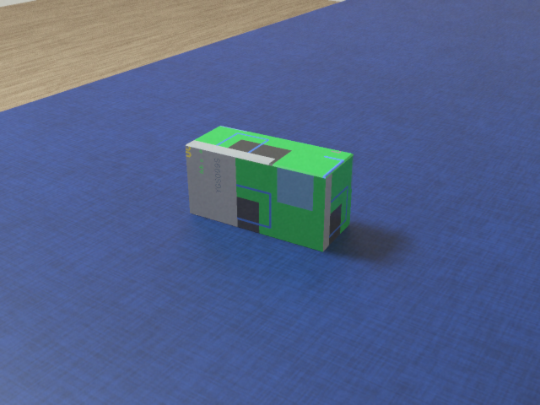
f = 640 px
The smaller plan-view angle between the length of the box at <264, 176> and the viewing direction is 60°.
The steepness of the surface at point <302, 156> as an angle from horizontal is 0°.
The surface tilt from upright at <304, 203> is 0°.
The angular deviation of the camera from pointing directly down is 63°.
